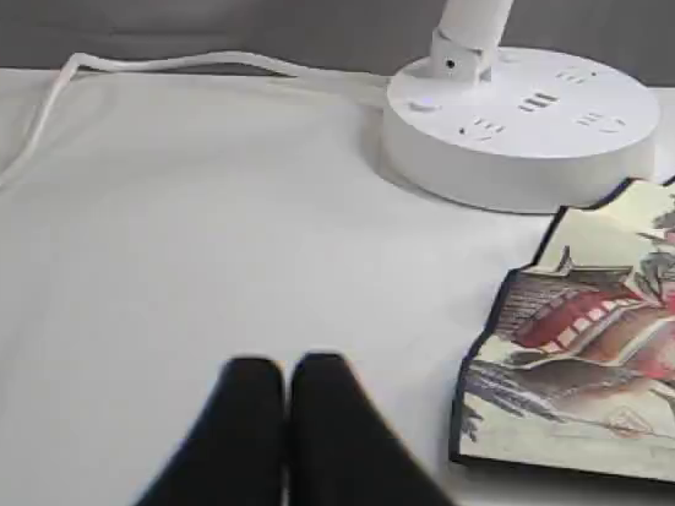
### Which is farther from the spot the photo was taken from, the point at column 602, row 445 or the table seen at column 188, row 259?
table seen at column 188, row 259

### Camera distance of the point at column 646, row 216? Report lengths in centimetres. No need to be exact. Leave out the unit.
54

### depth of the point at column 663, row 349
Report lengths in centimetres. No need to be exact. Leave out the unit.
45

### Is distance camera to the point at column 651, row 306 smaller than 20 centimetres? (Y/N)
N.

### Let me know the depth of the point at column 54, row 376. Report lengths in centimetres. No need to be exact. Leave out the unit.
44

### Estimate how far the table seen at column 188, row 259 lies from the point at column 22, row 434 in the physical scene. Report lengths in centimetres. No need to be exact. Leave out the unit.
13

